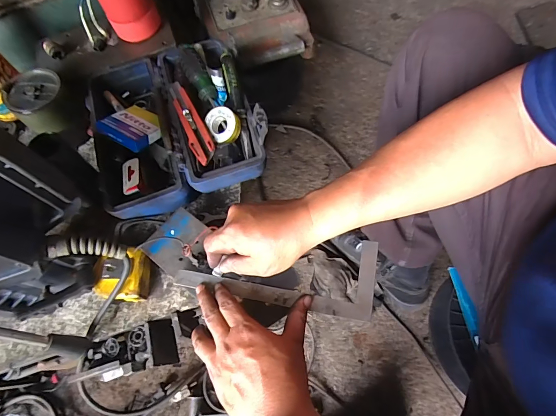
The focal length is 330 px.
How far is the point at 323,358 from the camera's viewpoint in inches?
27.52

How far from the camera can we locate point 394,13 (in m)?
1.066

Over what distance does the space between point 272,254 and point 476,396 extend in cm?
30.9

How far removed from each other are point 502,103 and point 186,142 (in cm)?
38.7

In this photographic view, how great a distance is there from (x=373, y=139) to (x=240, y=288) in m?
0.646

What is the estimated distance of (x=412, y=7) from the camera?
1.060m

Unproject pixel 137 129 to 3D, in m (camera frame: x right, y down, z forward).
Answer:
(-0.211, -0.118, 0.494)

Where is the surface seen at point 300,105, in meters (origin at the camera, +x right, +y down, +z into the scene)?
(0.065, -0.301, 0.964)

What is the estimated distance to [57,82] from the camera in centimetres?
51.2

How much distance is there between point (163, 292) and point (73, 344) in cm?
12.1

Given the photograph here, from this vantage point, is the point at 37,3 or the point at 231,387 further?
the point at 37,3

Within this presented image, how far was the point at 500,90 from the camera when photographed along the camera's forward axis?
0.286m

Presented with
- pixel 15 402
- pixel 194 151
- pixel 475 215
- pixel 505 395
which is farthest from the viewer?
pixel 15 402

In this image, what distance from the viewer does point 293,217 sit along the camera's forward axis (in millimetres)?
337

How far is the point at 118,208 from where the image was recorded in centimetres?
45.0

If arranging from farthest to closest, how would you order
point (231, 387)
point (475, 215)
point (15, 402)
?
point (15, 402), point (475, 215), point (231, 387)

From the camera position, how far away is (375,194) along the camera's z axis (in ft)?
1.066

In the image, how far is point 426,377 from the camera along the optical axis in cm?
66.7

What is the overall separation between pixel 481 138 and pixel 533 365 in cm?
19.5

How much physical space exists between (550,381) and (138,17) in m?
0.687

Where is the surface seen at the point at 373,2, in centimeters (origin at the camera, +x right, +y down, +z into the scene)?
(32.0, -69.0, 110.6)

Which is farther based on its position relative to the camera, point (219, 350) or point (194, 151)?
point (194, 151)

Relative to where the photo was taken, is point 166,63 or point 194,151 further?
point 166,63
